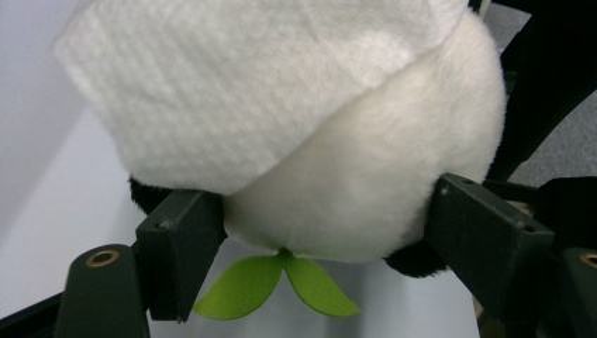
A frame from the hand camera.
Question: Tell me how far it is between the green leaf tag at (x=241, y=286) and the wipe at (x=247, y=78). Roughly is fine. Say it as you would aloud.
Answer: six centimetres

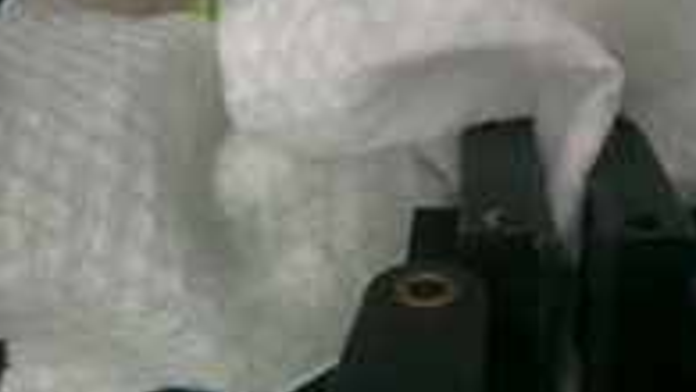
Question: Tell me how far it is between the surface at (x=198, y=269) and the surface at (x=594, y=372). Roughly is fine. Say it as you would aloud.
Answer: six centimetres

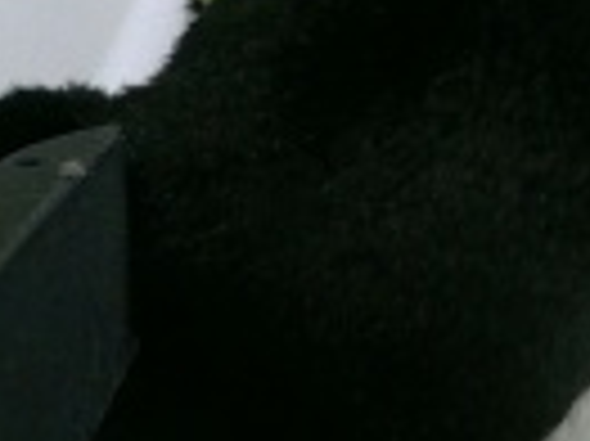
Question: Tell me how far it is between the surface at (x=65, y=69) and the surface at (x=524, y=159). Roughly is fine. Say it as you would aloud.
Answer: twenty centimetres

